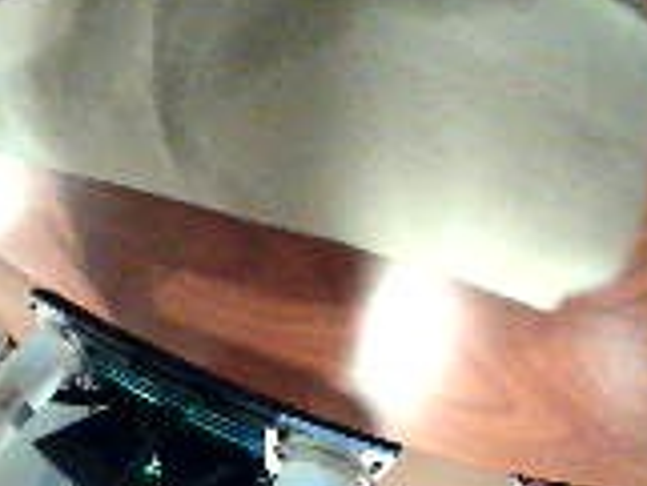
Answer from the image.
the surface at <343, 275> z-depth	11.8 cm
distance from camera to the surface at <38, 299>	35.3 cm
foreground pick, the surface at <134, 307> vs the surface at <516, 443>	the surface at <516, 443>
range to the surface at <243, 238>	12.5 cm
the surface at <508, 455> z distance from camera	13.5 cm
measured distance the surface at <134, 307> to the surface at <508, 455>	25.3 cm
